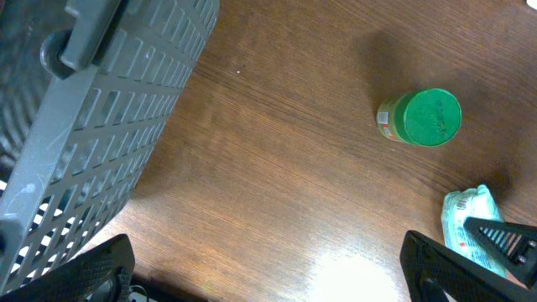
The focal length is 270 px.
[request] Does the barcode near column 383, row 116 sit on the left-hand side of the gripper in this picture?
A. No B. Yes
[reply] A
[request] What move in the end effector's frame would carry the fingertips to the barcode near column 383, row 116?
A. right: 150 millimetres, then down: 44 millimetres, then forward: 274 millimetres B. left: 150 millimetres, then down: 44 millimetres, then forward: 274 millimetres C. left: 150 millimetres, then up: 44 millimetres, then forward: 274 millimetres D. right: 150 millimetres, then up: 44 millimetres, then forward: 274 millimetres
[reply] A
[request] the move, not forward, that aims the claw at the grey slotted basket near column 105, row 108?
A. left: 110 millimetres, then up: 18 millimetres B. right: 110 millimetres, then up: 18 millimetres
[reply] A
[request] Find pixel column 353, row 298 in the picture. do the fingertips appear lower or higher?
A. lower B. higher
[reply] B
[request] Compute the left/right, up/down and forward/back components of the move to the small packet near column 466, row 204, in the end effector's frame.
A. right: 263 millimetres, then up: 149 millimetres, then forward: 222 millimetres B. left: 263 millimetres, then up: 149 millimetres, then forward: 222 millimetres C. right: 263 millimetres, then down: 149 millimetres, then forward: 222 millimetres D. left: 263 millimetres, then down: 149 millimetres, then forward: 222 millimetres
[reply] C
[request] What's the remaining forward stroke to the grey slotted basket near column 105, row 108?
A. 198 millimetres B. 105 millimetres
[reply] B
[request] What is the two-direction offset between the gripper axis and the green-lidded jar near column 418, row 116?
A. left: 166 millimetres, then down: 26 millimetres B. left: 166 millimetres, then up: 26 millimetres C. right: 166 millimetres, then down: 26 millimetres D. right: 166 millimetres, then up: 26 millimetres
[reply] C
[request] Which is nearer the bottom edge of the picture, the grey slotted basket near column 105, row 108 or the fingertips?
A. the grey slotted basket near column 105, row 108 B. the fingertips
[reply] B
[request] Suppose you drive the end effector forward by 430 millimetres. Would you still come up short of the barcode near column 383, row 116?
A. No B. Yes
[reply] A
